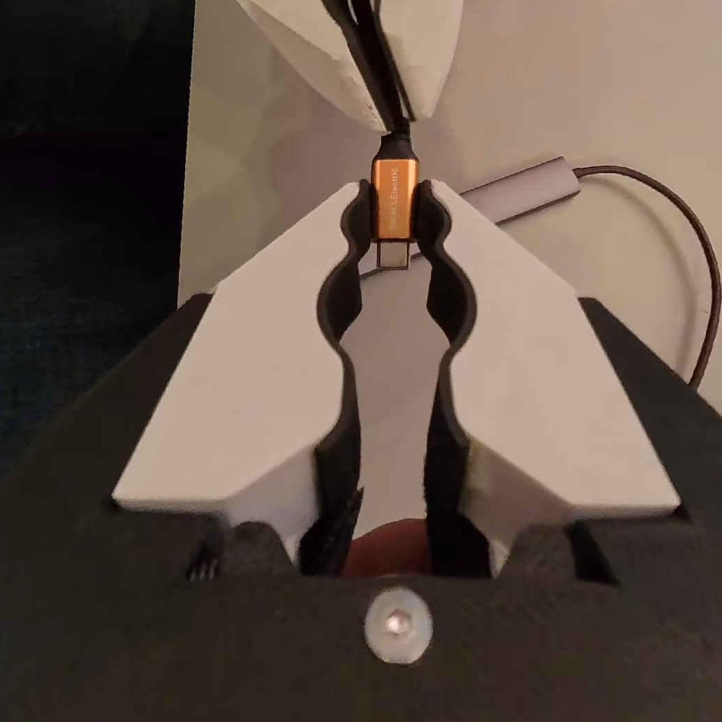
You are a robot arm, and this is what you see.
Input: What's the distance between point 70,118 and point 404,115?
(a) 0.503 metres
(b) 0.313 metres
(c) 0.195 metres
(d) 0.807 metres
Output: (b) 0.313 metres
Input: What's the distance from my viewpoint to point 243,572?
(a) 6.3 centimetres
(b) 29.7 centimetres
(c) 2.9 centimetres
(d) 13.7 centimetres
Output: (a) 6.3 centimetres
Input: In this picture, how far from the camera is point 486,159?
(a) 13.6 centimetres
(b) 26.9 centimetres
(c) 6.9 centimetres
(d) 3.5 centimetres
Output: (b) 26.9 centimetres
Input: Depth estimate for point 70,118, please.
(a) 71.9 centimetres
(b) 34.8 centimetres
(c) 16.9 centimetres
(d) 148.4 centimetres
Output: (b) 34.8 centimetres
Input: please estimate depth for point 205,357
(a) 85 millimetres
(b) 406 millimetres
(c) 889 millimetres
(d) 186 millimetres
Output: (a) 85 millimetres
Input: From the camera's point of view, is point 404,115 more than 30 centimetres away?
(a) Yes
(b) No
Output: (b) No
